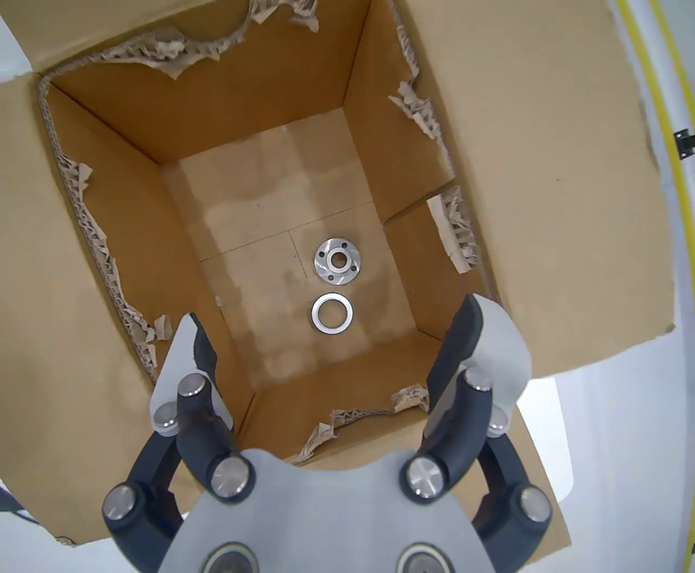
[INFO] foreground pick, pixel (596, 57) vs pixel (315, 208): Pixel (596, 57).
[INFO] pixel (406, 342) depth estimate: 31.1 centimeters.
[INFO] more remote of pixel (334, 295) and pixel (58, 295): Pixel (334, 295).
